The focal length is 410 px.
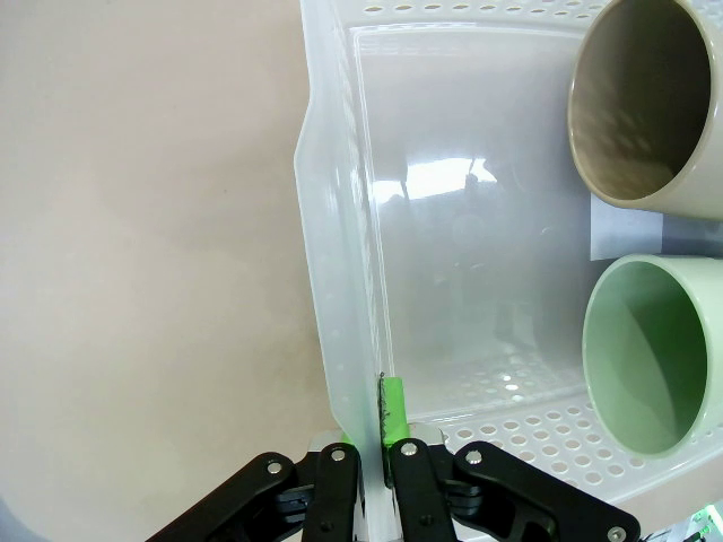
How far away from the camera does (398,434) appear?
111 mm

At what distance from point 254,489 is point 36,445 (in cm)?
31.5

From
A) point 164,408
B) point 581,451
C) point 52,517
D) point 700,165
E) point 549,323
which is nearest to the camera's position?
point 700,165

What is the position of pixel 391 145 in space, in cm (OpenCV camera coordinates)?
(1.4, -6.0, 18.0)

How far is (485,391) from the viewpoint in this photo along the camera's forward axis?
21.0 cm

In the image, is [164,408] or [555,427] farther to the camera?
[164,408]

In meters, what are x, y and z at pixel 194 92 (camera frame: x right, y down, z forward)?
(-0.082, -0.091, 0.177)

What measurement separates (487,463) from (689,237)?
0.653ft

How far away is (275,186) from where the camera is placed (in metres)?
0.188

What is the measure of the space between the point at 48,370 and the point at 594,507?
31.6cm

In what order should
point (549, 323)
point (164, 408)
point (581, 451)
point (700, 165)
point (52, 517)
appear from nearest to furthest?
point (700, 165) < point (581, 451) < point (549, 323) < point (164, 408) < point (52, 517)

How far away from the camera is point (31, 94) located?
0.178 m

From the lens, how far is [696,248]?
18.6 centimetres

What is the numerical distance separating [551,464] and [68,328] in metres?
0.290

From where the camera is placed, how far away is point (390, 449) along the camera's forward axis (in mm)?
103

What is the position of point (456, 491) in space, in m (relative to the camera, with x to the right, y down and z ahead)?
(0.024, 0.054, 0.091)

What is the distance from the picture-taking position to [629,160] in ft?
0.520

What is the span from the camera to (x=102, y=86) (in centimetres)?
17.7

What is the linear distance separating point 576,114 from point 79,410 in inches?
13.78

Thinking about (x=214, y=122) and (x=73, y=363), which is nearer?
(x=214, y=122)

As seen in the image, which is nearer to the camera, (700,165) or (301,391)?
(700,165)

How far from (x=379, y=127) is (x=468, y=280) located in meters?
0.085

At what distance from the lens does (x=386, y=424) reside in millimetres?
116
